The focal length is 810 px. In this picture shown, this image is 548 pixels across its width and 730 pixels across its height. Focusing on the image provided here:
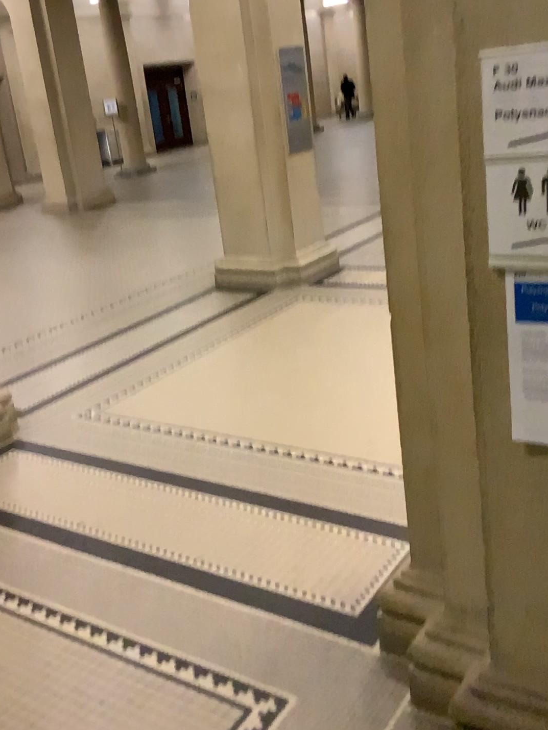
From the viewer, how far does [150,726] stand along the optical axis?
2.49 meters

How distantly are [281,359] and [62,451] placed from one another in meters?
1.42

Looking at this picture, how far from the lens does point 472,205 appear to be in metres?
1.82

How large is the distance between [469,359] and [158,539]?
6.07 ft

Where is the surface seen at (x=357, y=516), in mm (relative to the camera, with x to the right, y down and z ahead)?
(339, 611, 3358)

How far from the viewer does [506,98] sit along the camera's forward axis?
1.67 m

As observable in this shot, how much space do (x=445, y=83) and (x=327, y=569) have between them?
6.49ft

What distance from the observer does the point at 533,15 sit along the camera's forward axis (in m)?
1.59

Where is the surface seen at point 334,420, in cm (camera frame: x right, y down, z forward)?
(31, 29, 423)

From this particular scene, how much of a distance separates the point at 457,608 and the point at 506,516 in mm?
472

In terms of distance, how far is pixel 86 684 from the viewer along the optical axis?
2.66m

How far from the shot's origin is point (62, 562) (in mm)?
3334

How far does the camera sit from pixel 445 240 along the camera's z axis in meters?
2.03

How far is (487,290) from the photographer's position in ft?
6.10

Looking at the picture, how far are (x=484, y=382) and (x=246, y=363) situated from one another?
3024 millimetres

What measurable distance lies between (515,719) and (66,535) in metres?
1.97

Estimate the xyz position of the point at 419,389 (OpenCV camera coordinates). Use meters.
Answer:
(0.39, 0.07, 2.22)

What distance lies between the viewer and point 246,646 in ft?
9.01
